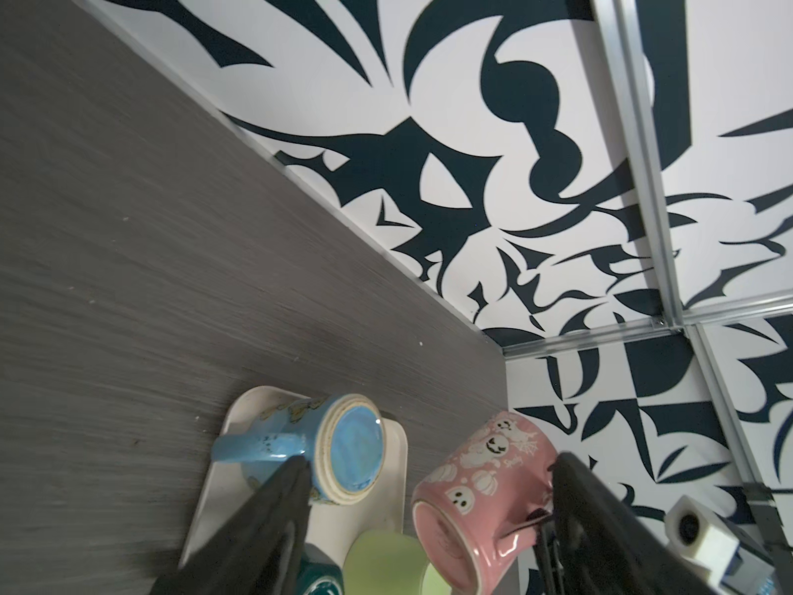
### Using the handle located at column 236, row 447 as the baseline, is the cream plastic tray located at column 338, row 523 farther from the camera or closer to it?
farther

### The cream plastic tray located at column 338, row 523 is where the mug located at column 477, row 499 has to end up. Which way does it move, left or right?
left

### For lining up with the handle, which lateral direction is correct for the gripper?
left

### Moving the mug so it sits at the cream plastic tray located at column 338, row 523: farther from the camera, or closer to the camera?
farther

